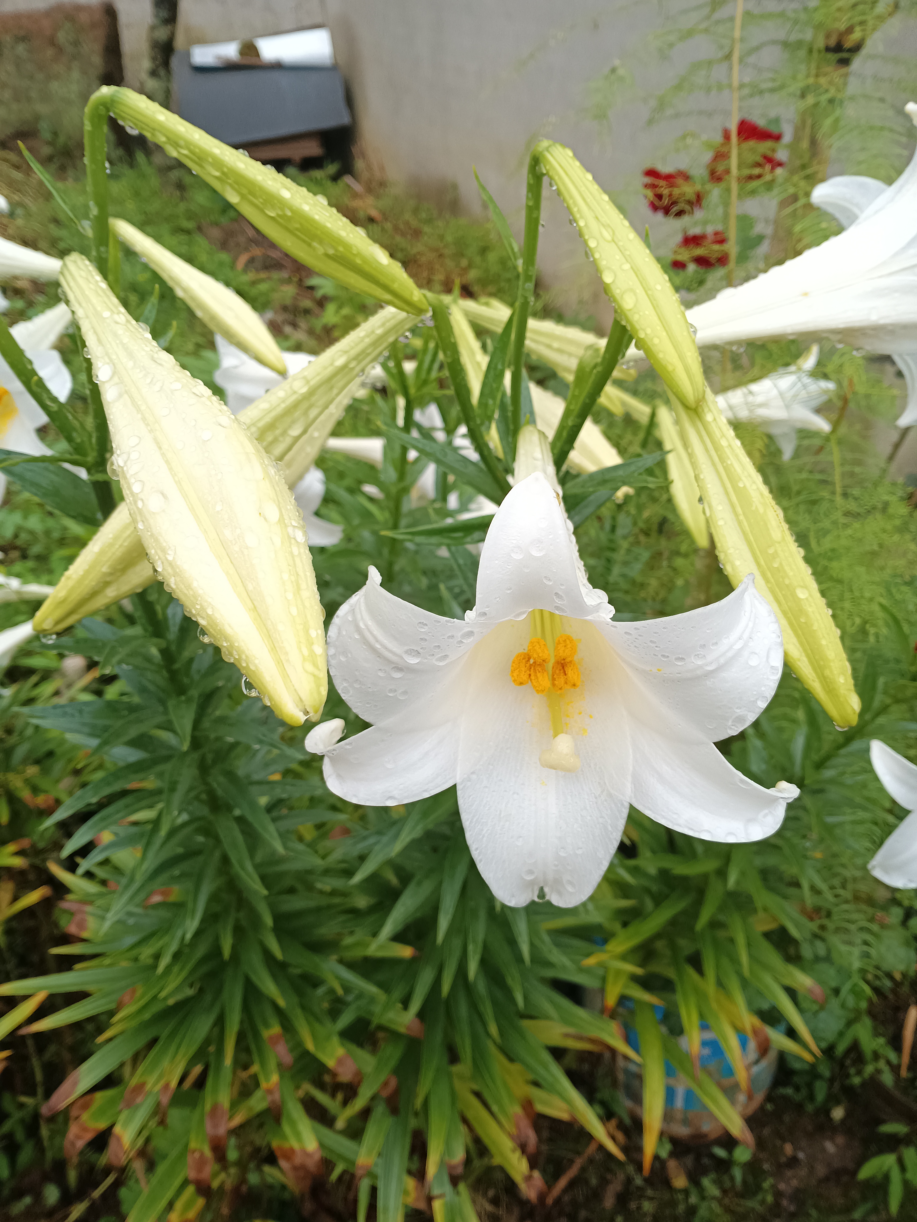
A grasp on the lily petal @ column 707, row 661 requires a jaw opening of about 3.9 cm.
Measured from the camera, the lily petal @ column 707, row 661 is 26.9 cm away.
The width of the curved stem @ column 526, row 290 is 0.5 cm.
As far as I can tell, the curved stem @ column 526, row 290 is 32.2 cm from the camera.
In the real scene, the lily petal @ column 707, row 661 and the curved stem @ column 526, row 290 are separated by 14.6 cm, point to point.
